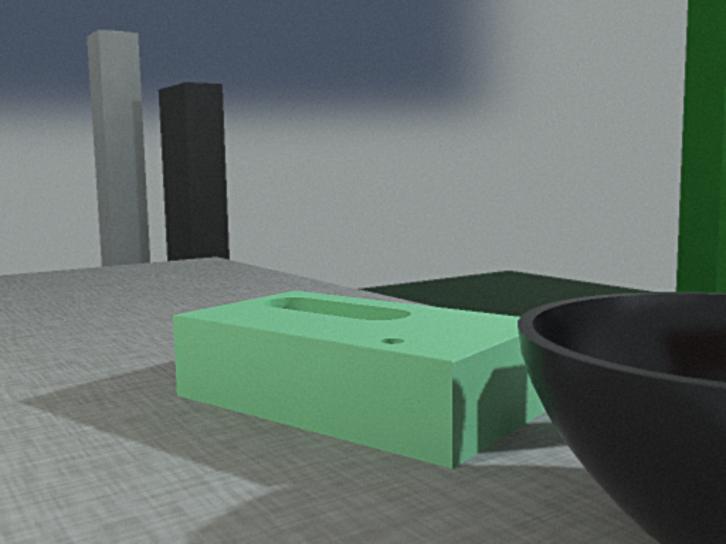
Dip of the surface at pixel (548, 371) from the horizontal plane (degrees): 79
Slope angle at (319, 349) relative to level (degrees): 90
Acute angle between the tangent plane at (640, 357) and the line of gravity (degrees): 26
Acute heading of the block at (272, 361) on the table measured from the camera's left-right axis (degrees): 38
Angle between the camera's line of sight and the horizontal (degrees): 8
